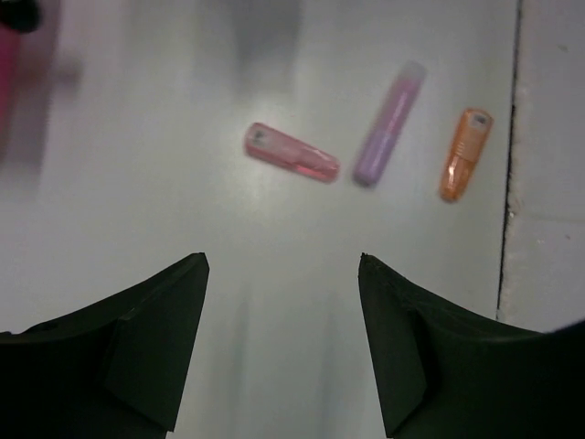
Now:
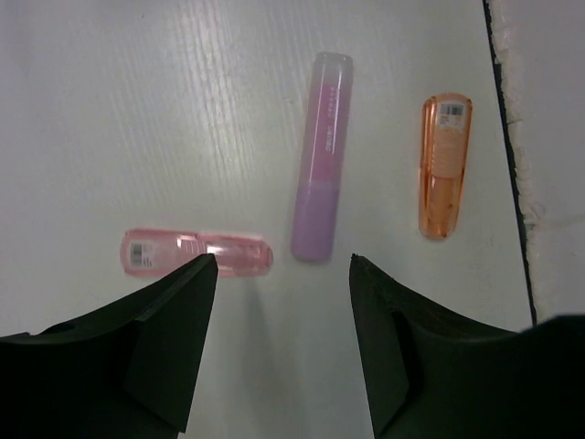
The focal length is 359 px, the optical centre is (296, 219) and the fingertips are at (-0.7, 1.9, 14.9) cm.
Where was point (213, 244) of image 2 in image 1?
[304, 150]
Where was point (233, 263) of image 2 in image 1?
[312, 168]
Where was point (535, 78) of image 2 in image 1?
[536, 120]
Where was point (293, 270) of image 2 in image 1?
[350, 185]
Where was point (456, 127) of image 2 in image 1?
[480, 130]
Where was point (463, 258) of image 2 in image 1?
[462, 220]
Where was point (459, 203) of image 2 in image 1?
[467, 182]
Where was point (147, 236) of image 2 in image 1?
[267, 130]
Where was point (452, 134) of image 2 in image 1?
[476, 134]
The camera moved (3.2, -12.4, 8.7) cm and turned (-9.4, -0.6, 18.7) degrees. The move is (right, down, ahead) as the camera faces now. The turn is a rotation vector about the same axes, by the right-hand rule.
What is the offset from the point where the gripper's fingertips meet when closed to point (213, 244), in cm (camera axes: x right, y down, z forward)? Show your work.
In image 1: (304, 150)
Lens distortion: small
With the camera's turn undone = (304, 150) rotated by (9.4, 0.6, -18.7) degrees = (275, 88)
Disparity in y = 88 - 244 = -156 px
Pixels from centre = 88 - 219 = -131 px
Depth = (focal length · move down - pixels from centre · move ahead) / disparity = (359 · (-12.4) - (-131) · 8.7) / (-156) = (-4451.6 - (-1139.7)) / (-156) = -3311.9 / (-156) = 21.2 cm
Right of the camera = (x - centre x) · depth / focal length = (213 - 296) · 21.2 / 359 = -4.9 cm
Down from the camera = (y - centre y) · depth / focal length = (244 - 219) · 21.2 / 359 = 1.5 cm
Offset = (right, down, depth) - fingertips = (-4.9, 1.5, 21.2) - (-0.7, 1.9, 14.9) = (-4.2, -0.4, 6.3) cm
Between the fingers? no
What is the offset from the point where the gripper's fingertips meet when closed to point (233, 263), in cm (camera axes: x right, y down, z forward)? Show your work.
In image 1: (312, 168)
Lens distortion: small
With the camera's turn undone = (312, 168) rotated by (9.4, 0.6, -18.7) degrees = (289, 104)
Disparity in y = 104 - 263 = -159 px
Pixels from centre = 104 - 219 = -115 px
Depth = (focal length · move down - pixels from centre · move ahead) / disparity = (359 · (-12.4) - (-115) · 8.7) / (-159) = (-4451.6 - (-1000.5)) / (-159) = -3451.1 / (-159) = 21.7 cm
Right of the camera = (x - centre x) · depth / focal length = (233 - 296) · 21.7 / 359 = -3.8 cm
Down from the camera = (y - centre y) · depth / focal length = (263 - 219) · 21.7 / 359 = 2.7 cm
Offset = (right, down, depth) - fingertips = (-3.8, 2.7, 21.7) - (-0.7, 1.9, 14.9) = (-3.1, 0.8, 6.8) cm
Between the fingers? no
